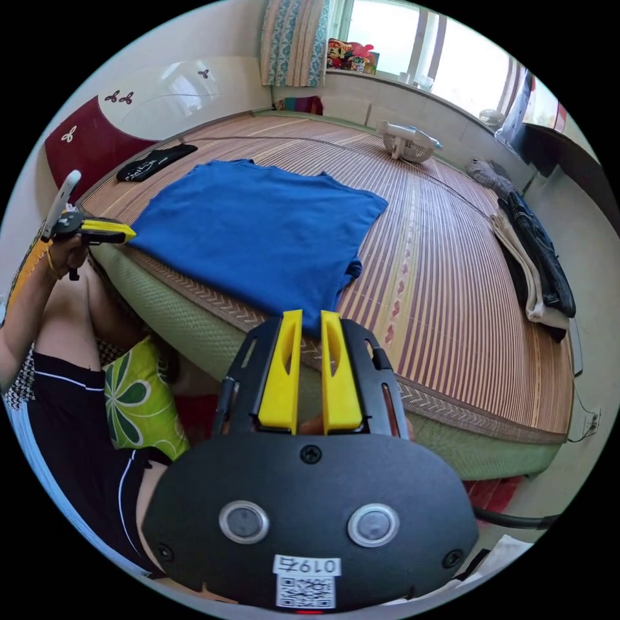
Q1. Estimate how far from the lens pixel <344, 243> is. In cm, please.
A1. 31.8 cm

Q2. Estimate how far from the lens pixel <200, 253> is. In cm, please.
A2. 31.3 cm

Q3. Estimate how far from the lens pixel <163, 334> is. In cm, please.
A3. 32.9 cm

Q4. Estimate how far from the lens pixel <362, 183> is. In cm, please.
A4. 47.7 cm

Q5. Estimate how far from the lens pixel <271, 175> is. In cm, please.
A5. 43.4 cm

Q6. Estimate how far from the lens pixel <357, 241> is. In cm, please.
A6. 32.0 cm

